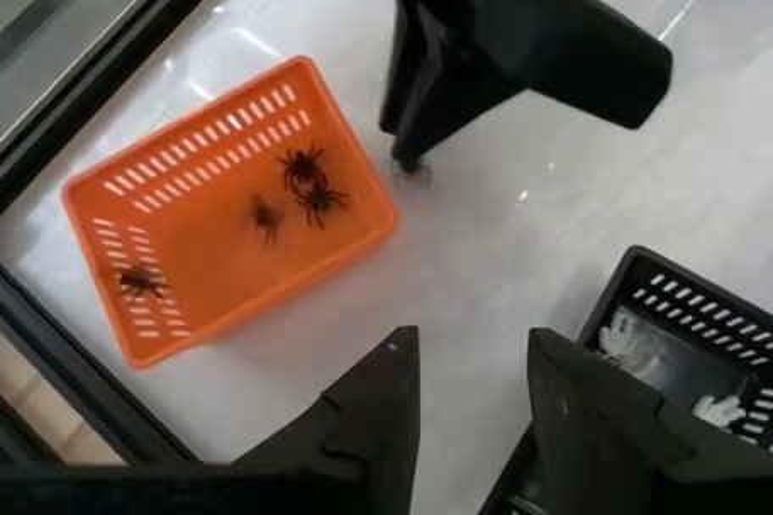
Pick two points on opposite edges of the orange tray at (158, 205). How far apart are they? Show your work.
Actual span ≈ 11.3 cm
Opposite edges: (174, 124), (273, 305)
Apparent span = √((273 - 174)² + (305 - 124)²) = 206 px
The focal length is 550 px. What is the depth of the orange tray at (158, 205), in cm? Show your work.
Depth = focal length · actual span / apparent span = 550 · 11.3 / 206 = 30.2 cm
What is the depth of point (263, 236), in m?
0.330
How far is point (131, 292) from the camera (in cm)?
29.1
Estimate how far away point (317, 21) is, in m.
0.363
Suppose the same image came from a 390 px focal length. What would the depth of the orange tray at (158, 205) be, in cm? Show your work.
Depth = focal length · actual span / apparent span = 390 · 11.3 / 206 = 21.4 cm
